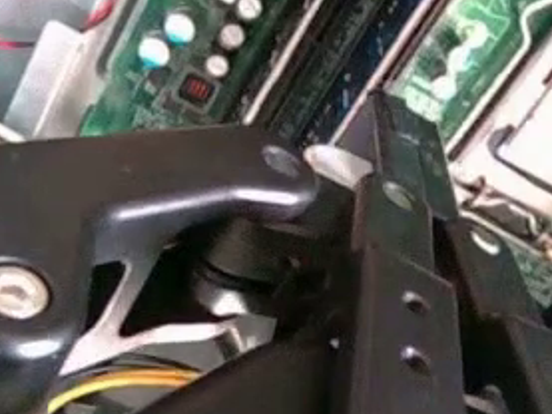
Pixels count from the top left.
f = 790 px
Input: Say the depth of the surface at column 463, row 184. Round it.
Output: 0.23 m
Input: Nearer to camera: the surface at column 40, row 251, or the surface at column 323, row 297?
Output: the surface at column 40, row 251
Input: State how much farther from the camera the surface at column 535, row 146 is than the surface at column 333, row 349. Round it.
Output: 0.13 m
